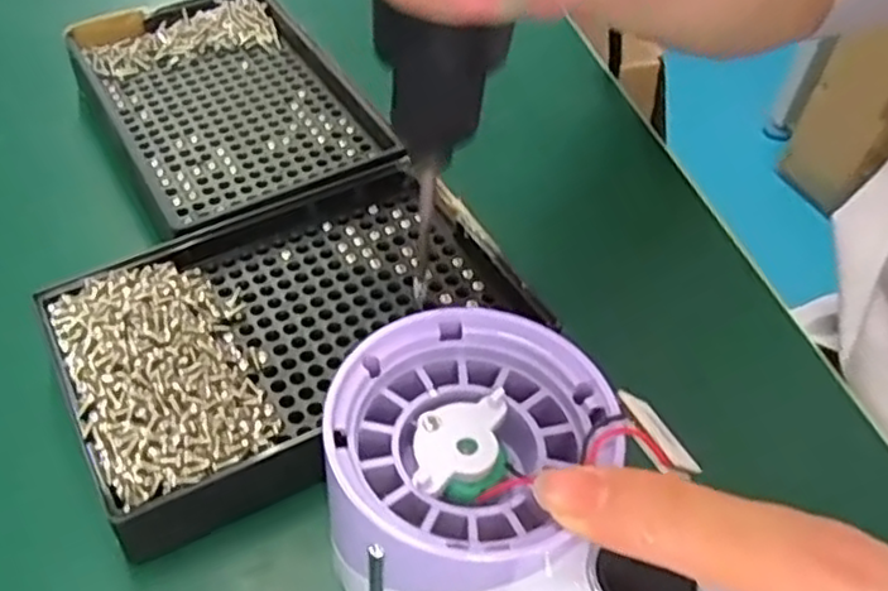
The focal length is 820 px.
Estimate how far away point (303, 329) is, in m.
0.231
